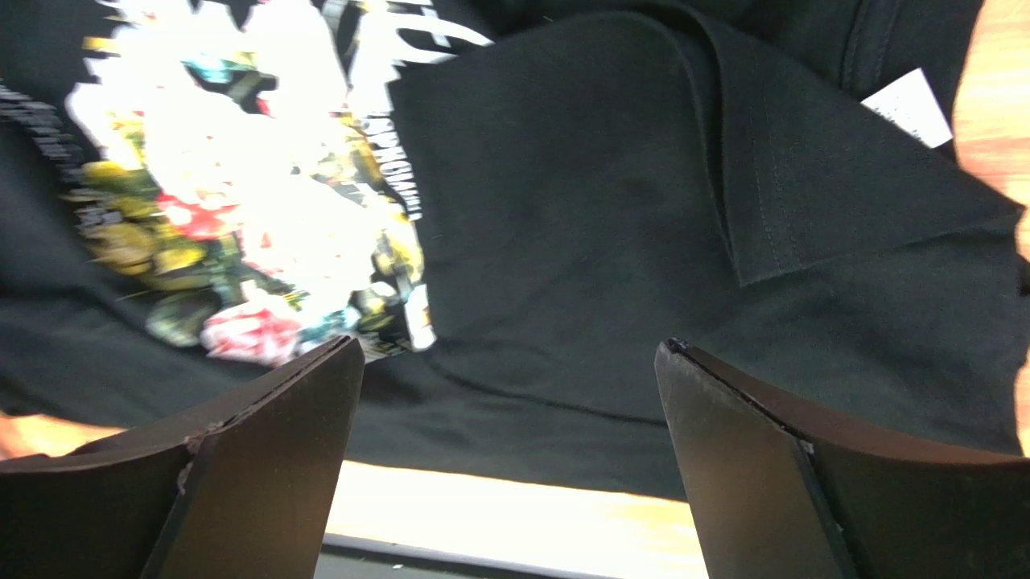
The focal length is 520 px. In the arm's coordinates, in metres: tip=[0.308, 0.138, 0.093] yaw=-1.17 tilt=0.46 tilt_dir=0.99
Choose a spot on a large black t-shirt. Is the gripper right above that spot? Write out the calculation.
Large black t-shirt: pixel (648, 179)
Going straight down, the gripper lands at: (546, 265)
Gap right in the image ≈ 0.033 m
Gap up in the image ≈ 0.034 m
Image right, in the arm's axes = (cos(yaw), sin(yaw)) = (cos(-1.17), sin(-1.17)) = (0.390, -0.921)
Image up, in the arm's axes = (-sin(yaw), cos(yaw)) = (0.921, 0.390)
Move = gap right · image right + gap up · image up = 0.033 · (0.390, -0.921) + 0.034 · (0.921, 0.390) = (0.044, -0.017) m
Goal = tip + move = (0.308, 0.138) + (0.044, -0.017) = (0.352, 0.121) m
Length of the move = √(0.044² + (-0.017)²) = 0.047 m
Lined up (within 0.02 m)? 0.047 ≥ 0.02, so no
